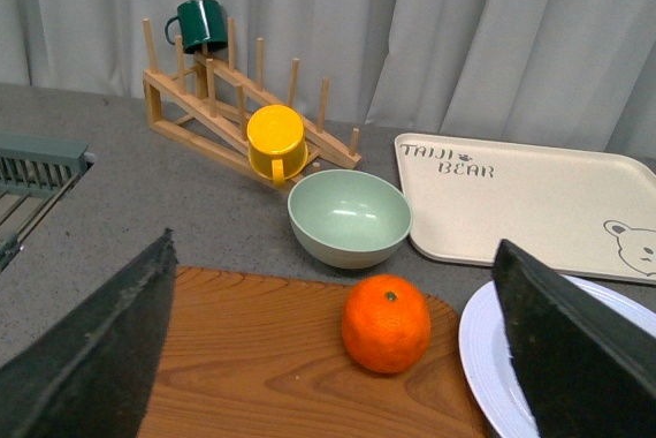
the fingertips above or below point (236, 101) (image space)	below
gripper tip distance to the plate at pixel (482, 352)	36.7 centimeters
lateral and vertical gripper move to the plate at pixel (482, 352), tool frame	16.1 centimeters right; 27.2 centimeters down
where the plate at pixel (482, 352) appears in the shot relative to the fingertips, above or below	below
